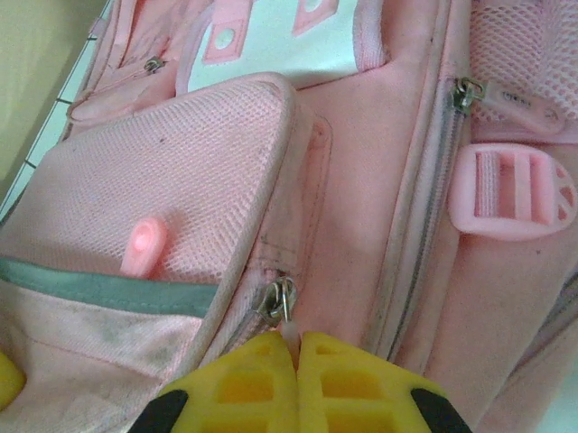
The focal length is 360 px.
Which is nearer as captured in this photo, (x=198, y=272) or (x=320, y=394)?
(x=320, y=394)

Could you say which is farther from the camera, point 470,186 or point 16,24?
point 16,24

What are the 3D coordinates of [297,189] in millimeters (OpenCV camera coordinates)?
(3, -9, 105)

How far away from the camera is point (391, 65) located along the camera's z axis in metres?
0.123

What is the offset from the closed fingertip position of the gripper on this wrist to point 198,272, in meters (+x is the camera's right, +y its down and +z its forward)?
(-0.027, -0.020, 0.007)

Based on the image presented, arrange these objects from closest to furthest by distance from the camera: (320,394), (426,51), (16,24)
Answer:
(320,394)
(426,51)
(16,24)

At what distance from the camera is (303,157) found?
10.7 cm

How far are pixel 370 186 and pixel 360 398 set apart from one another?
0.062m

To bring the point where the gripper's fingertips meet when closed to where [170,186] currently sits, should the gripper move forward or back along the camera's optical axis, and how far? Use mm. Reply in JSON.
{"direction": "forward", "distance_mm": 25}

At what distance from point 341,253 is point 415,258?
22mm

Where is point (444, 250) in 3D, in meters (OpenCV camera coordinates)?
(0.047, 0.009, 0.108)

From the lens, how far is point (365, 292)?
0.341ft

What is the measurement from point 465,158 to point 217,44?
14.4cm

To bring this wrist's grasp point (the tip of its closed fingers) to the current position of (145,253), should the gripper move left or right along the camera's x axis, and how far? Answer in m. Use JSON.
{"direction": "left", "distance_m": 0.044}

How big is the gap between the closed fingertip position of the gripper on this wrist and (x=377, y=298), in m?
0.028

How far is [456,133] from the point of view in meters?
0.110

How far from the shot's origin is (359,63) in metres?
0.128

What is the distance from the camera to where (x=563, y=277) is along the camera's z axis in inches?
4.04

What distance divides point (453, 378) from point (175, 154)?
0.375 feet

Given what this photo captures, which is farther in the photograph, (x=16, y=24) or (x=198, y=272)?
(x=16, y=24)

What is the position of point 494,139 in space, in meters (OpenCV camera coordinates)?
(0.066, -0.026, 0.114)

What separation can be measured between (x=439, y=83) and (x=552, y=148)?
4.2 centimetres

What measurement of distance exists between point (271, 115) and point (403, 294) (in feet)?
0.215

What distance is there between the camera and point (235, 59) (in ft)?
0.580

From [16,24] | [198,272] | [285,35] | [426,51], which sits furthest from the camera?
[16,24]

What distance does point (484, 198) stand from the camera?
0.104 meters

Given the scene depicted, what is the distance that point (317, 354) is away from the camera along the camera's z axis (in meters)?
0.078
